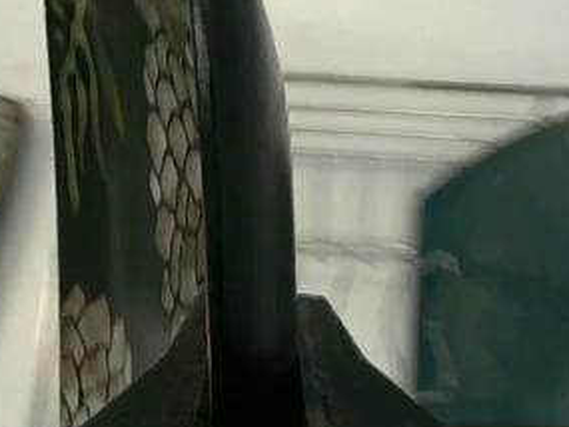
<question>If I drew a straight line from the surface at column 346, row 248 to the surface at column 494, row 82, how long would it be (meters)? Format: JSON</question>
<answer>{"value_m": 0.165}</answer>
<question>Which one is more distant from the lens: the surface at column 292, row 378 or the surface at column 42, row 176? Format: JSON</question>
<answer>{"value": "surface at column 42, row 176"}</answer>
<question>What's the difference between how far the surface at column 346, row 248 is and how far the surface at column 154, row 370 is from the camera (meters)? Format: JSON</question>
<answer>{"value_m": 0.435}</answer>
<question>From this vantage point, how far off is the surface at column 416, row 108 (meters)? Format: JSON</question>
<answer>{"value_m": 0.567}</answer>
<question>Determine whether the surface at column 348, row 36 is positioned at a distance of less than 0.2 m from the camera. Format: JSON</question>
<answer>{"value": false}</answer>
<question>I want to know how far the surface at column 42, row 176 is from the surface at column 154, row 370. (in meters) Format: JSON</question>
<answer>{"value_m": 0.488}</answer>
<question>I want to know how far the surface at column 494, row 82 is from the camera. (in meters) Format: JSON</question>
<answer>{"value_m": 0.571}</answer>
